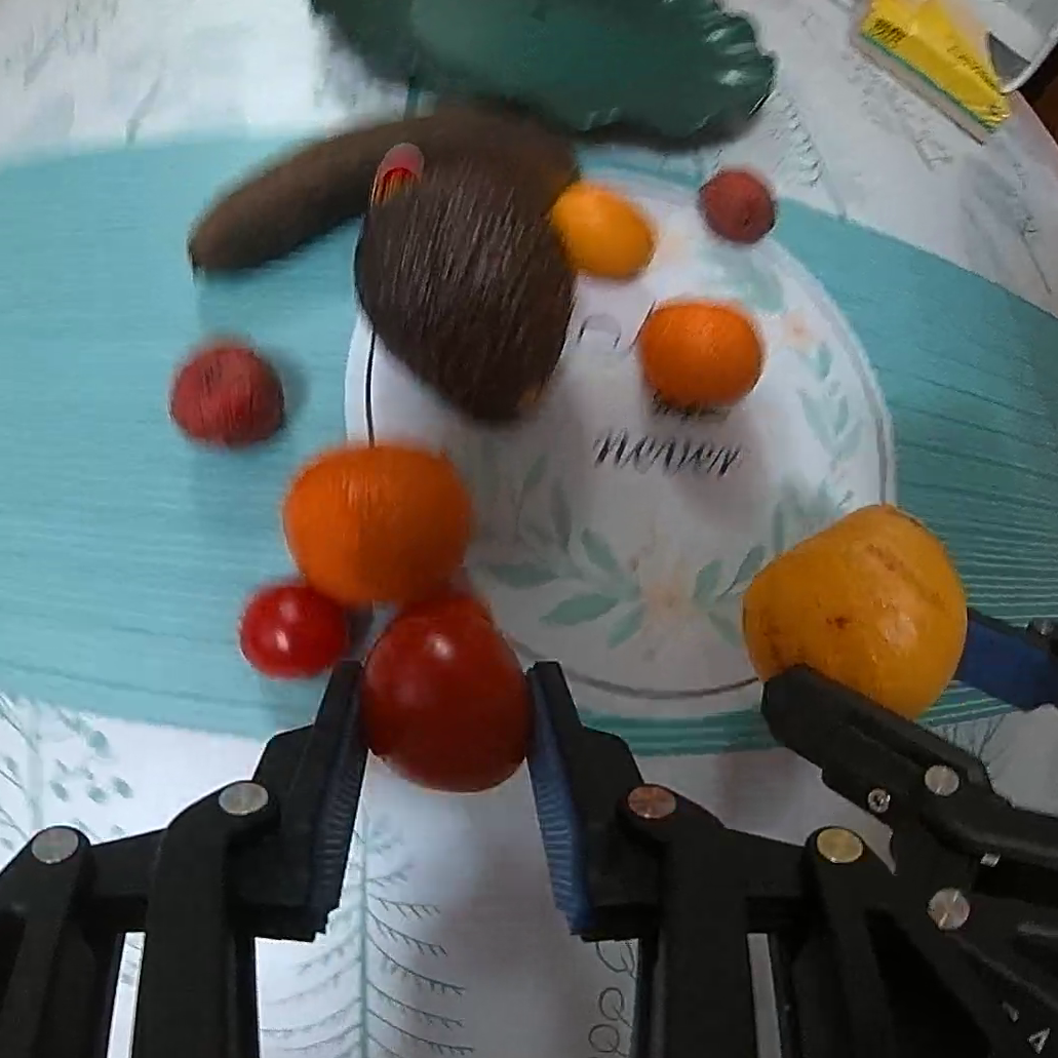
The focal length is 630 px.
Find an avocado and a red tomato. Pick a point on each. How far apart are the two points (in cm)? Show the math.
Avocado: at (466, 283), depth ≈ 14.5 cm
Red tomato: at (295, 631), depth ≈ 14.9 cm
Offset in the image plane ≈ 9.4 cm
Depth offset = 14.9 - 14.5 = 0.4 cm
Total distance = √(offset in the image plane² + depth offset²) = √(9.4² + 0.4²) = 9.4 cm
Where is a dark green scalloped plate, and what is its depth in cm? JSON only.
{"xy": [562, 24], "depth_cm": 25.1}
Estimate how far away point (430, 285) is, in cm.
14.6
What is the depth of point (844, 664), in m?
0.116
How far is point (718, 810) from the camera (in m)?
0.162
